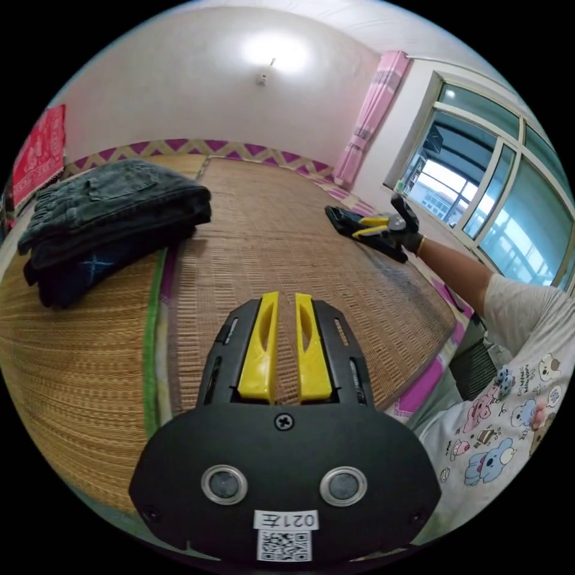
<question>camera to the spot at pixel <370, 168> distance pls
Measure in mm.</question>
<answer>I'd say 1328 mm.</answer>
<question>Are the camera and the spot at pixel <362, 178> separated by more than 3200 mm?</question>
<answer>No</answer>
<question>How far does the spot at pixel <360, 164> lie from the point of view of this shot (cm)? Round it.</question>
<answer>The depth is 140 cm.</answer>
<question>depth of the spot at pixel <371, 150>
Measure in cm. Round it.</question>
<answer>Somewhere near 124 cm.</answer>
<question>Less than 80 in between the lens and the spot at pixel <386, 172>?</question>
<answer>Yes</answer>
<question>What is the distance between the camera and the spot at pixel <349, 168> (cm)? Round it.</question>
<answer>About 142 cm.</answer>
